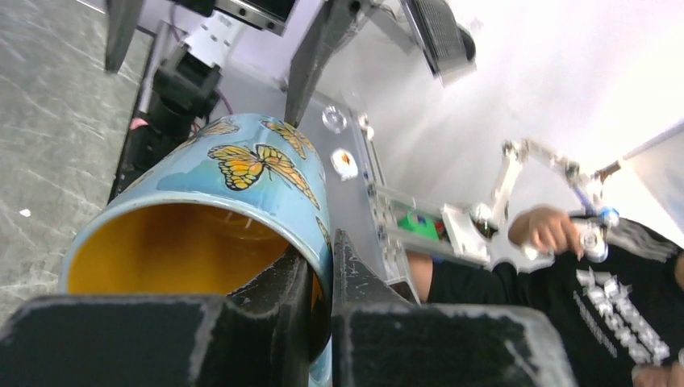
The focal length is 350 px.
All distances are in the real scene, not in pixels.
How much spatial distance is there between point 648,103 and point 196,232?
2.226 m

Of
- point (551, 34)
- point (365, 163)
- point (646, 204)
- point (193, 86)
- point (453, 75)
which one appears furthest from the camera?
point (646, 204)

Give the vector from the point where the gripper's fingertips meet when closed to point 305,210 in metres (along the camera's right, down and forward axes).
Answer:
(-0.006, -0.013, -0.032)

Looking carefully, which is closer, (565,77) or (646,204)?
(565,77)

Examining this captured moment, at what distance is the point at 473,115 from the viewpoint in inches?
56.42

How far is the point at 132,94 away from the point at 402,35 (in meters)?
0.579

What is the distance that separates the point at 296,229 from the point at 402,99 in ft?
4.029

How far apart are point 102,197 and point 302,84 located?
1.253 feet

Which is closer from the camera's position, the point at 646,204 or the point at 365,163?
the point at 365,163

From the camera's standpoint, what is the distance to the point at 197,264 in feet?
0.529

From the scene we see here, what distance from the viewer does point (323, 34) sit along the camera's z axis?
0.659ft

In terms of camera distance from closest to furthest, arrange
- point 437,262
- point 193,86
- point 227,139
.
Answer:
point 227,139, point 193,86, point 437,262

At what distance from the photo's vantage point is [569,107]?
60.99 inches

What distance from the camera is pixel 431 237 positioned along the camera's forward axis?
913 mm

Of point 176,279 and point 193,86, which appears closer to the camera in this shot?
point 176,279

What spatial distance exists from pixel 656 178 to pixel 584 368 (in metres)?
1.796

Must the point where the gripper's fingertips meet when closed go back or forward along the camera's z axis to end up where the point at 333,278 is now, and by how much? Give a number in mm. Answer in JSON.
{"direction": "back", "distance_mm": 59}

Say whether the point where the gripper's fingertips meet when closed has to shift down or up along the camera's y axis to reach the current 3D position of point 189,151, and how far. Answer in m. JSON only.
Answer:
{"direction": "up", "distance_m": 0.033}

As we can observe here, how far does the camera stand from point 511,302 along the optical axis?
96.0cm

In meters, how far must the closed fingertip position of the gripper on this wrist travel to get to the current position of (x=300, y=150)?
0.042

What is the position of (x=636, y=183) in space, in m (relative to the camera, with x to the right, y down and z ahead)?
(1.766, -0.074, 2.054)

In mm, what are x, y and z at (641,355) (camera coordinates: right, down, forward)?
(683, 364, 783)

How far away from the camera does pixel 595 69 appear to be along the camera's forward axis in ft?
4.489

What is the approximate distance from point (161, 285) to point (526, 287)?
3.408 feet

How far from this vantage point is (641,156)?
207.4cm

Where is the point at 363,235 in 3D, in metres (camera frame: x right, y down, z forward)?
(0.048, 0.087, 0.754)

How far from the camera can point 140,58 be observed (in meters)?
0.623
